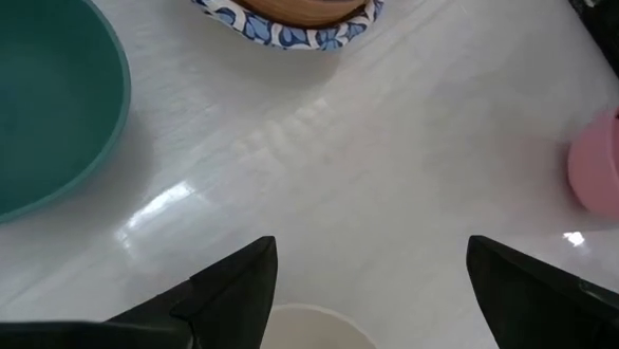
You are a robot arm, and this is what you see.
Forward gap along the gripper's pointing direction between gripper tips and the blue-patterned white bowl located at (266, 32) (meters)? 0.184 meters
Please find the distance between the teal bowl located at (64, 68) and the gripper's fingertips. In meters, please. 0.244 meters
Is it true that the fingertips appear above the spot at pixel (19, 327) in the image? yes
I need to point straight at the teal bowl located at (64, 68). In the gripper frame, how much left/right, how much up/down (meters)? left: 0.192 meters; up: 0.056 meters
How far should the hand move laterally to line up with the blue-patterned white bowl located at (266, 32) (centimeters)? left: 6.6 centimeters
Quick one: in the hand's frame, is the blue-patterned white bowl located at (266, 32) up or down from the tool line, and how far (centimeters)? up: 8.1 centimeters
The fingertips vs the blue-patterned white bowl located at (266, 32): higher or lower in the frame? lower
